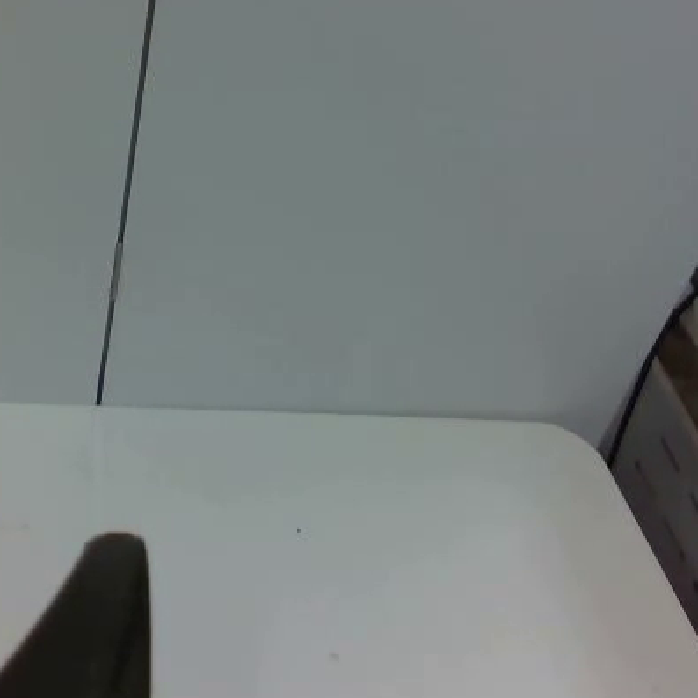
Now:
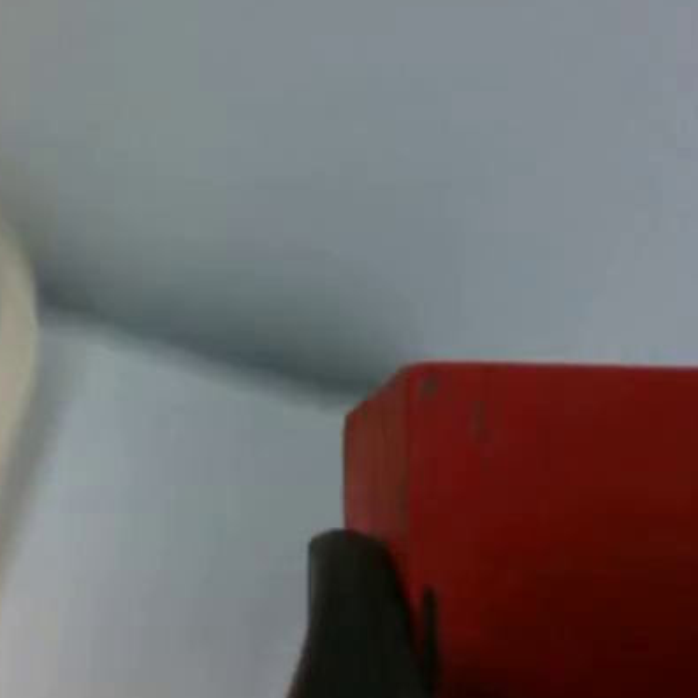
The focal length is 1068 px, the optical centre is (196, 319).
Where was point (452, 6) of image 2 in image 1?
out of view
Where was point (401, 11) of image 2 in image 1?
out of view
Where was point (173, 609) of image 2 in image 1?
out of view
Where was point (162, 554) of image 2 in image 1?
out of view
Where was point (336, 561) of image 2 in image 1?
on the gripper
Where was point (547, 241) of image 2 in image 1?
out of view
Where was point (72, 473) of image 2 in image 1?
out of view
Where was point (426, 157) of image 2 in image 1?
out of view
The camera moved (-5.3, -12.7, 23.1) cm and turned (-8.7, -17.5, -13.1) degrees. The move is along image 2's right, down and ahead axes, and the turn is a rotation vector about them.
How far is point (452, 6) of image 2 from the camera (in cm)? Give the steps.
Match in image 1: out of view, so can't triangulate
Estimated depth ≈ 34.3 cm
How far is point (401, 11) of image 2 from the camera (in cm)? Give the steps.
Match in image 1: out of view, so can't triangulate
Estimated depth ≈ 35.0 cm
